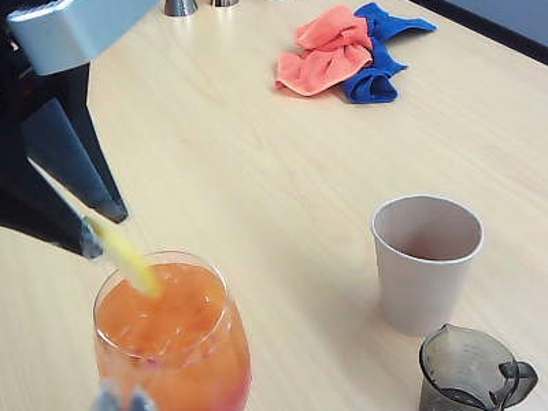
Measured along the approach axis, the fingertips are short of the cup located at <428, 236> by 33.2 centimeters.
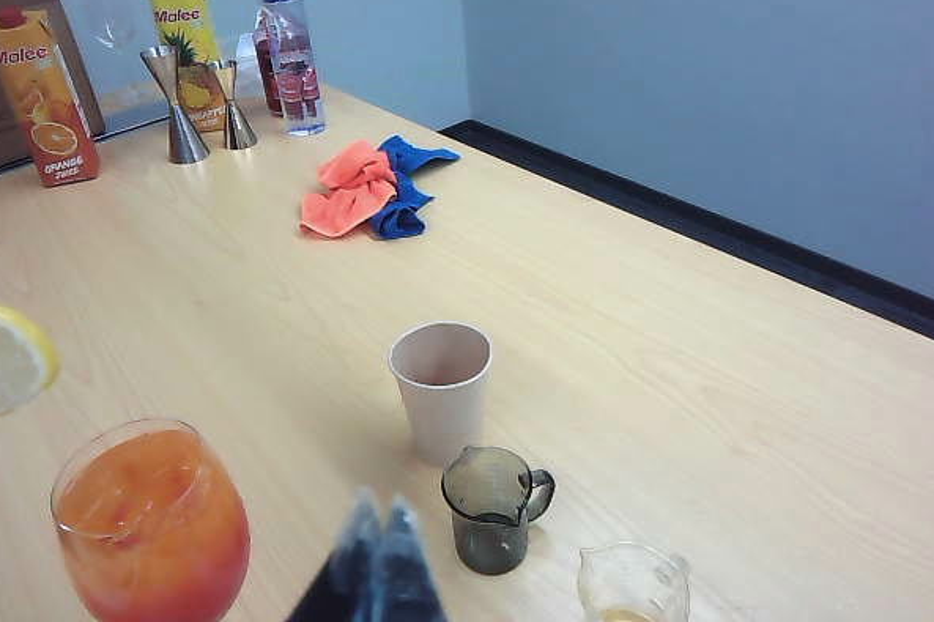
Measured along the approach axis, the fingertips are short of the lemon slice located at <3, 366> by 15.2 centimeters.
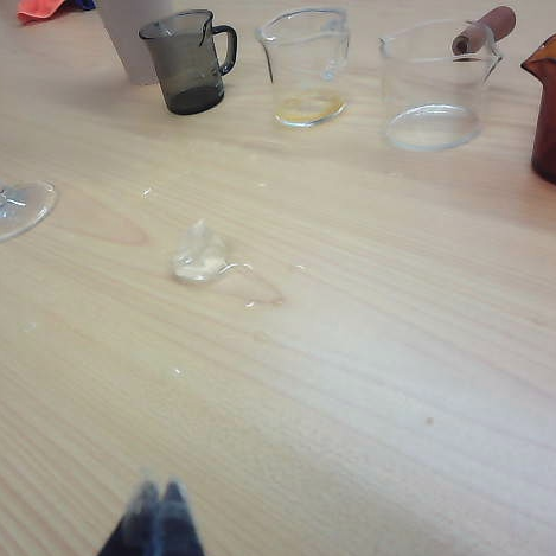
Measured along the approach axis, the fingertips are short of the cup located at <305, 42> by 33.1 centimeters.
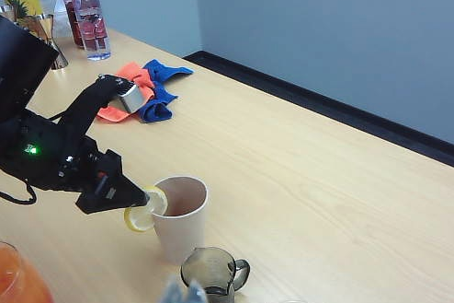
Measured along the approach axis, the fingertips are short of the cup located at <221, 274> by 26.0 centimeters.
